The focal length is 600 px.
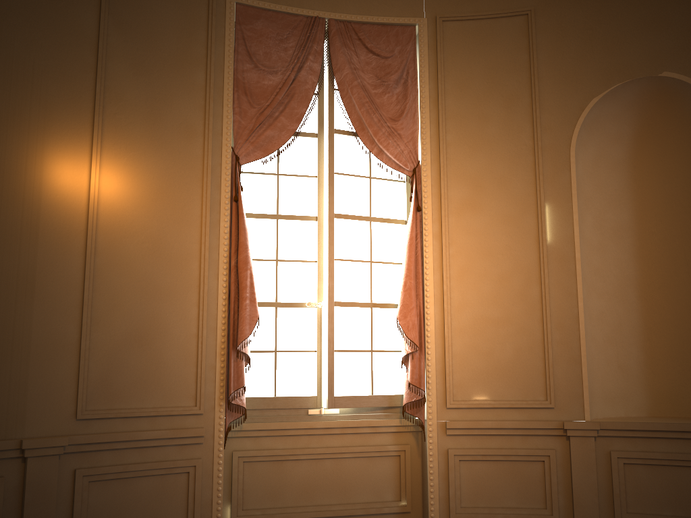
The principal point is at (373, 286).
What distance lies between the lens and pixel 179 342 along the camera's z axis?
363cm

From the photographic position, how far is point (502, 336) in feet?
13.2

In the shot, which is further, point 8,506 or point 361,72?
point 361,72

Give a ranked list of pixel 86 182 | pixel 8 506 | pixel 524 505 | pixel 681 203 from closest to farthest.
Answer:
pixel 8 506 → pixel 86 182 → pixel 524 505 → pixel 681 203

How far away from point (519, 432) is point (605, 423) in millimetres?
535

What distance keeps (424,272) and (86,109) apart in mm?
2313

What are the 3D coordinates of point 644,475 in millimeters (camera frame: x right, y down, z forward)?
(1675, 1163, 3689)

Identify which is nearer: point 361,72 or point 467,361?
point 467,361

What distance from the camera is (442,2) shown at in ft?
14.4

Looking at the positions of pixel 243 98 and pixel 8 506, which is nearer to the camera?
pixel 8 506

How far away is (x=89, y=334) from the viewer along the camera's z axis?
132 inches

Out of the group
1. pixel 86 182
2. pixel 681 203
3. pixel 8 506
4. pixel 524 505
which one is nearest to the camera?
pixel 8 506

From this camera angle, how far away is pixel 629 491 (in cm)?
371

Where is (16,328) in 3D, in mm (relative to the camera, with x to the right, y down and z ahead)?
(-1870, 221, 3138)

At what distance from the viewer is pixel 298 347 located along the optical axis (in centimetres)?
412

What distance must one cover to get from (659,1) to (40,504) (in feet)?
15.8

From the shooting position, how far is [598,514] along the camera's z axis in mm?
3701

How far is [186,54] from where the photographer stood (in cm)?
389

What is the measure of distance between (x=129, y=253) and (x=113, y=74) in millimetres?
1096

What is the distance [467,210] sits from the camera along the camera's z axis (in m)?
4.16

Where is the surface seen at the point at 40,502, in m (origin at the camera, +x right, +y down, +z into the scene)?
(-1.71, 1.11, 3.08)

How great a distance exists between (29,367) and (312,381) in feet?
5.59

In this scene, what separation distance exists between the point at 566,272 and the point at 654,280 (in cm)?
73
